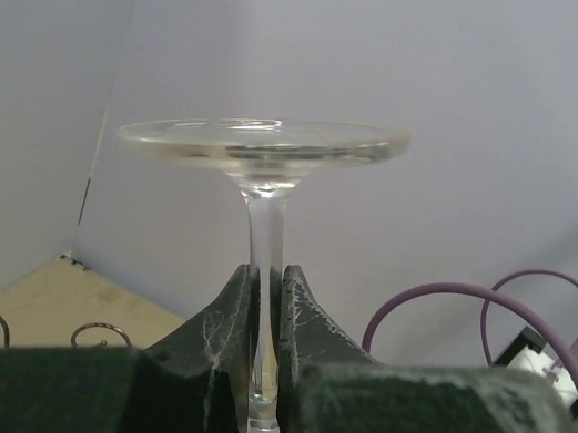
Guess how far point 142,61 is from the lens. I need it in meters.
Approx. 0.795 meters
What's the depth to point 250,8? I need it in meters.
Approx. 0.713 meters
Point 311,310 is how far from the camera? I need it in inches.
Approx. 4.0 inches
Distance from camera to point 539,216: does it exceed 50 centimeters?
Yes
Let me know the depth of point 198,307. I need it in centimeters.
Approx. 97.2 centimeters
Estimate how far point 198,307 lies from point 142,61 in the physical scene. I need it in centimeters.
Approx. 52.7 centimeters
